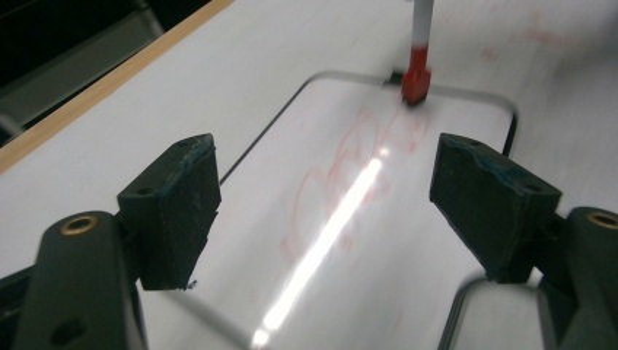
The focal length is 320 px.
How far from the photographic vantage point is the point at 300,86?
0.273 meters

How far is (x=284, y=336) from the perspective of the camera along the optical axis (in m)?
0.147

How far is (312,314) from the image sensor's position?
151mm

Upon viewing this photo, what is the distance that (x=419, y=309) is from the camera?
0.142 m

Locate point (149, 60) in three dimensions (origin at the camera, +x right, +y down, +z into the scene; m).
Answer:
(-0.215, -0.155, 0.423)

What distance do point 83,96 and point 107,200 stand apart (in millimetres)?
243

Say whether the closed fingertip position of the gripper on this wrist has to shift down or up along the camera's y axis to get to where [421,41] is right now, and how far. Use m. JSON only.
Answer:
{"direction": "up", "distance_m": 0.080}

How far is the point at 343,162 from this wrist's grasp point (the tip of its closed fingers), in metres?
0.101

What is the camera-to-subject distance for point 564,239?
70 mm

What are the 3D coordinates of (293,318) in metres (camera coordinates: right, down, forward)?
(-0.007, 0.069, 0.151)

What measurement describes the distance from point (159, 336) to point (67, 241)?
12.3 cm

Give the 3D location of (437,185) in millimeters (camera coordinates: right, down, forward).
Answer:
(44, 4, 109)

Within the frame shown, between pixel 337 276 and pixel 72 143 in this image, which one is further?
pixel 72 143

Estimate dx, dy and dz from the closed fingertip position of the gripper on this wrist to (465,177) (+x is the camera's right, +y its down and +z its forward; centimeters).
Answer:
(4.2, 0.5, -1.4)

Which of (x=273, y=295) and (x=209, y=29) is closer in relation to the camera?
(x=273, y=295)

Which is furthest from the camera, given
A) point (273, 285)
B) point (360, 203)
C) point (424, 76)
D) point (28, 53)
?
point (28, 53)

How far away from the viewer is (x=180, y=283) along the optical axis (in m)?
0.079

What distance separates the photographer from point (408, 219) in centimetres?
17.2

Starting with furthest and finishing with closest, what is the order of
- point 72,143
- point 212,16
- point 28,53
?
point 28,53
point 212,16
point 72,143

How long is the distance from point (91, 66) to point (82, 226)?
1724 mm

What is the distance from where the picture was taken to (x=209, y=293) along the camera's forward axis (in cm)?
16.9

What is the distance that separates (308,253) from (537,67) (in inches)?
8.47

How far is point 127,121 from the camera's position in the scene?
30.3 cm

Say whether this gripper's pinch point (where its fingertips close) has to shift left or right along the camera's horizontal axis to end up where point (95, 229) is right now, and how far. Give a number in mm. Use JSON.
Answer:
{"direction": "left", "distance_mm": 52}

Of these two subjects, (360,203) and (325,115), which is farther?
(325,115)

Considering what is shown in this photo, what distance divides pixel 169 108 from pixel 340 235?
0.725 ft

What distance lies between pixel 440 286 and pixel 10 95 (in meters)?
1.680
